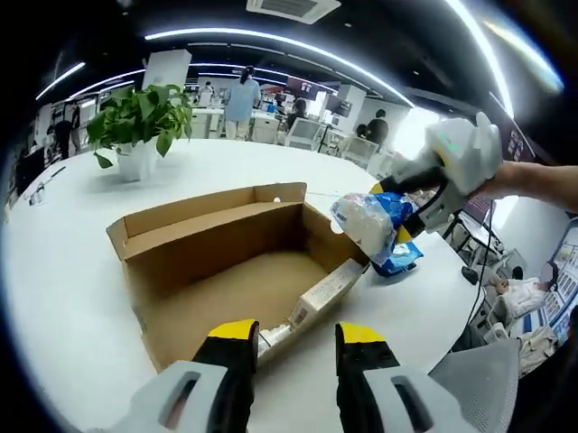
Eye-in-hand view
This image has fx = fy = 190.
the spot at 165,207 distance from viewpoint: 0.29 metres
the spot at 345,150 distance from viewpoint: 2.45 metres
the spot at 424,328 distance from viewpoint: 0.27 metres
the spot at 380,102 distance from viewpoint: 4.27 metres
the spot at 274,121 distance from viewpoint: 2.61 metres
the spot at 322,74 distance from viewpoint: 4.10 metres
